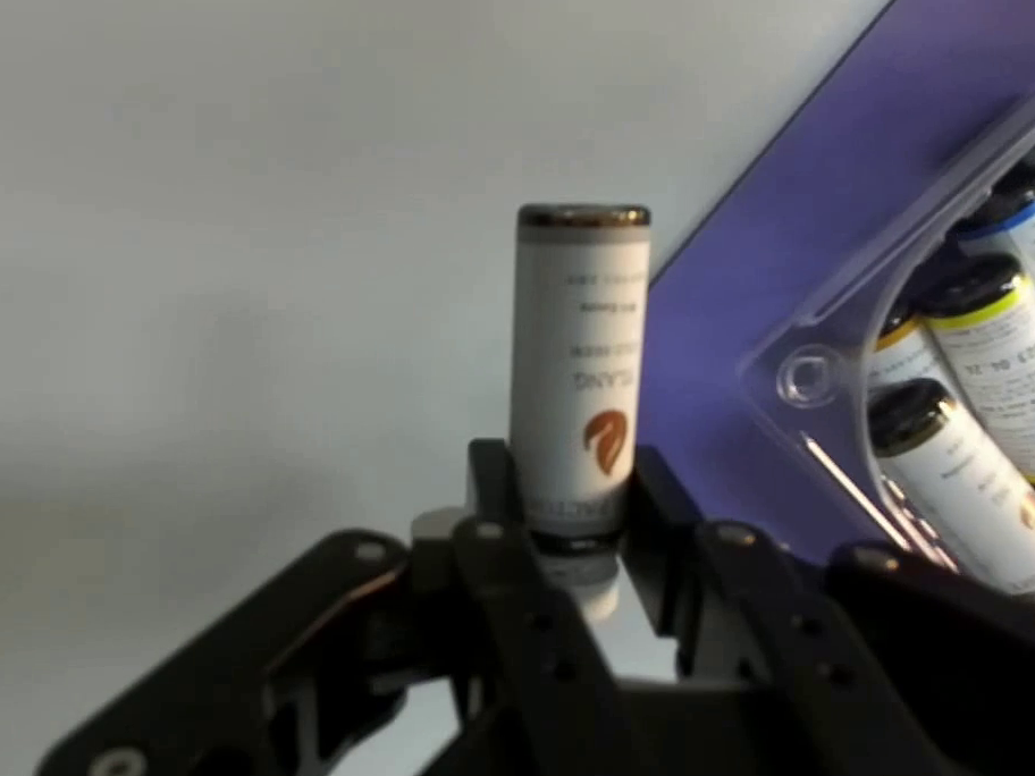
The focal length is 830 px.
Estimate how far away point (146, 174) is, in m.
0.242
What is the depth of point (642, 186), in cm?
23.6
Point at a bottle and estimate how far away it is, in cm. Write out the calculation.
Position in the image: (1010, 546)
Edge pixels: (948, 551), (1027, 485)
Span in pixels = sqrt((1027 - 948)^2 + (551 - 485)^2) = 103 px
True span: about 2.4 cm
Depth = focal length * true span / span in pixels = 830 * 2.4 / 103 = 19.3 cm
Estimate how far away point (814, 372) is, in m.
0.187
